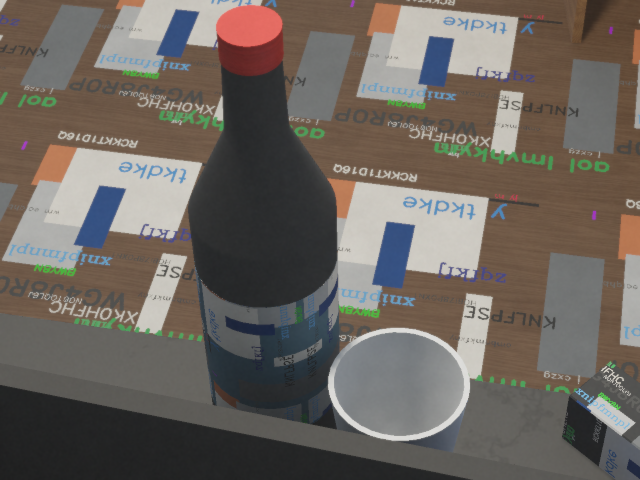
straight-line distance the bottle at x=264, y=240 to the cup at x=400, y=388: 15.6 centimeters
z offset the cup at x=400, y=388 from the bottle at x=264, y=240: 11.0 centimeters
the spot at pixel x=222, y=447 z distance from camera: 71.8 centimeters
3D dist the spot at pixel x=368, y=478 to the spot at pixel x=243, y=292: 11.2 centimeters
